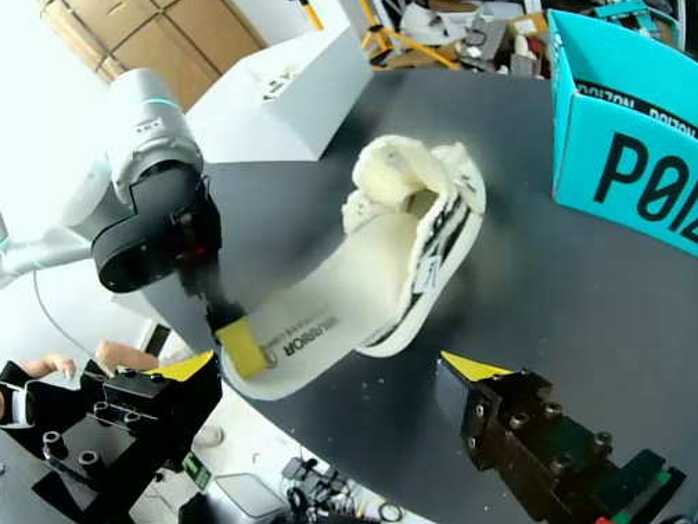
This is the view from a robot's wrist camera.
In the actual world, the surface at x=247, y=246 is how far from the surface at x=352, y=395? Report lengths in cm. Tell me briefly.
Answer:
Roughly 29.2 cm.
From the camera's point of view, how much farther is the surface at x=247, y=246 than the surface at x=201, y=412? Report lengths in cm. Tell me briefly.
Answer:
Around 37.3 cm, I think.
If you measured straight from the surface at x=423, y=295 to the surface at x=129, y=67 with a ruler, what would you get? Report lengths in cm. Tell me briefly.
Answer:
About 146.9 cm, straight-line.
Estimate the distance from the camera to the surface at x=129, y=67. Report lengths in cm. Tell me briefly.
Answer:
Maybe 80.2 cm.
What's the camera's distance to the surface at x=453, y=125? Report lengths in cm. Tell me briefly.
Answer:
40.7 cm.
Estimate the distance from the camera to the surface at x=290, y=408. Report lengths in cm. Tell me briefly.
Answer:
30.2 cm, roughly.
